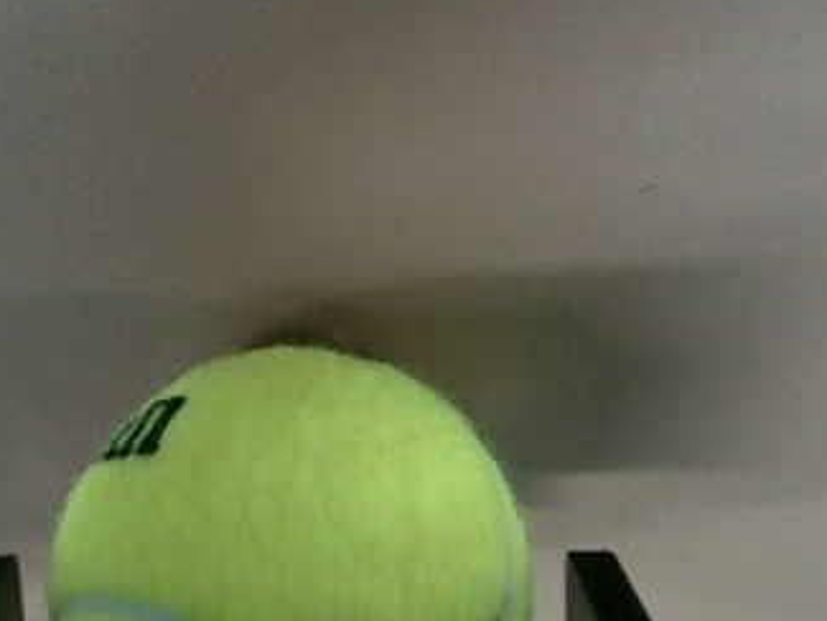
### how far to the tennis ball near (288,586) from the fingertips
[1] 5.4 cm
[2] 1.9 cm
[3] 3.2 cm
1

